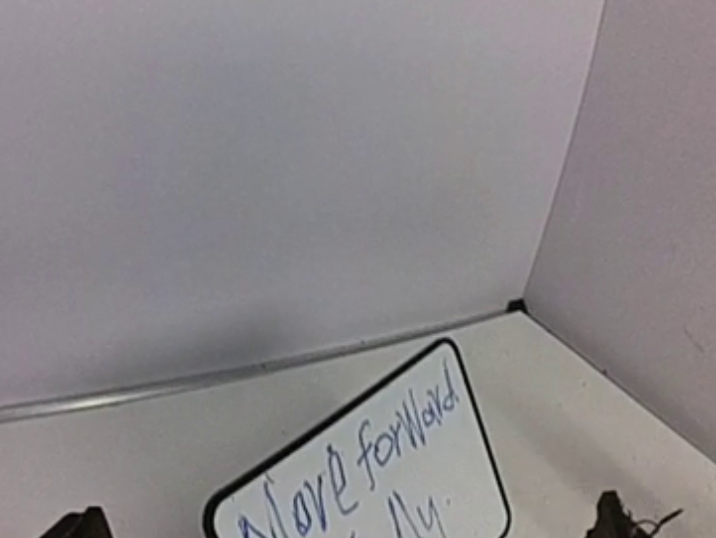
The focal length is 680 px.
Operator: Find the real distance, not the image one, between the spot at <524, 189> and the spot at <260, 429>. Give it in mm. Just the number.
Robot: 518
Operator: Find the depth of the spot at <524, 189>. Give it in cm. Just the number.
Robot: 97.3
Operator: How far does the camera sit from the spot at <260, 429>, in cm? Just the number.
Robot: 73.4
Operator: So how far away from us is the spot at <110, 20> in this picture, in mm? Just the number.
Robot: 557
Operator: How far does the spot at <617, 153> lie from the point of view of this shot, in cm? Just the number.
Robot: 91.2
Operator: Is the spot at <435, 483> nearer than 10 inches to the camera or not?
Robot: No
